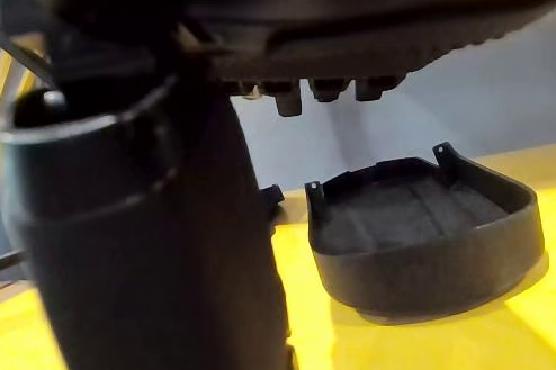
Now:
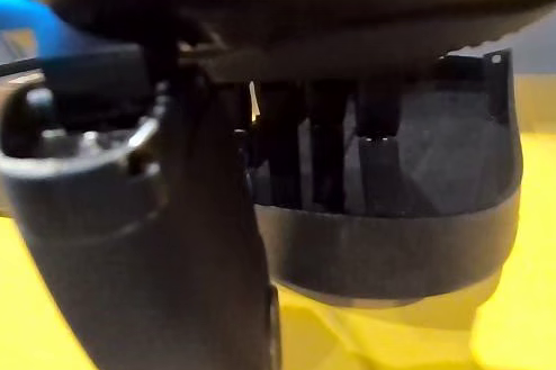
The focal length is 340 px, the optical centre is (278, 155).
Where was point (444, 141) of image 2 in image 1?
[436, 205]
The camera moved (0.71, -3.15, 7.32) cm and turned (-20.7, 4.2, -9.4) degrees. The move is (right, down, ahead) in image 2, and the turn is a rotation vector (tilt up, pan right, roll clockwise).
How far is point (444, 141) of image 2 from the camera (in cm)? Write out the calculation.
Match in image 1: (436, 205)
Lens distortion: small
Corrected for the turn = (436, 205) rotated by (20.7, -4.2, 9.4) degrees = (407, 104)
Disparity in x = 407 - 444 = -37 px
Pixels from centre = 407 - 278 = 129 px
Depth = (focal length * move right - pixels from centre * move ahead) / disparity = (340 * 0.71 - 129 * 7.32) / (-37) = (241.4 - 944.28) / (-37) = -702.88 / (-37) = 19.0 cm
